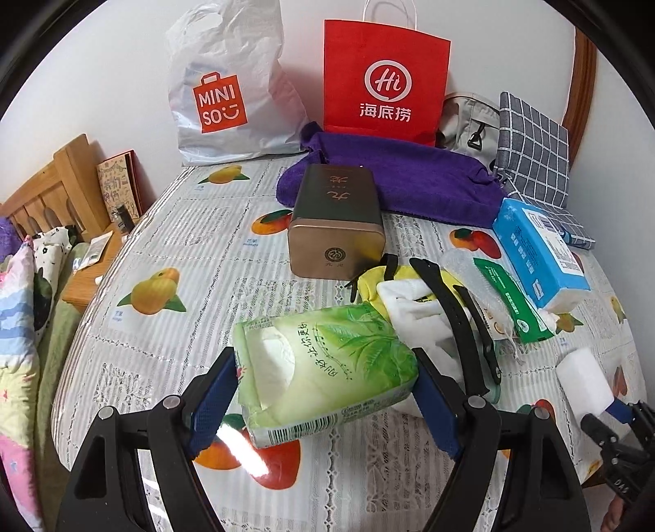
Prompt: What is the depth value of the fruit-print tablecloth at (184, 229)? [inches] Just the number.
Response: 11.3

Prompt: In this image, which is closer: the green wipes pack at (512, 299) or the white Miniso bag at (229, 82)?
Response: green wipes pack

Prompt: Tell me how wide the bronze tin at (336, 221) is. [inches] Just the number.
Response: 3.0

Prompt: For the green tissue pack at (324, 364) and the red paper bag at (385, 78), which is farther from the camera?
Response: red paper bag

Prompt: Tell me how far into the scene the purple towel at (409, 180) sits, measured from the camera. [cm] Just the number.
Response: 37.2

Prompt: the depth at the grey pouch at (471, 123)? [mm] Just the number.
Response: 377

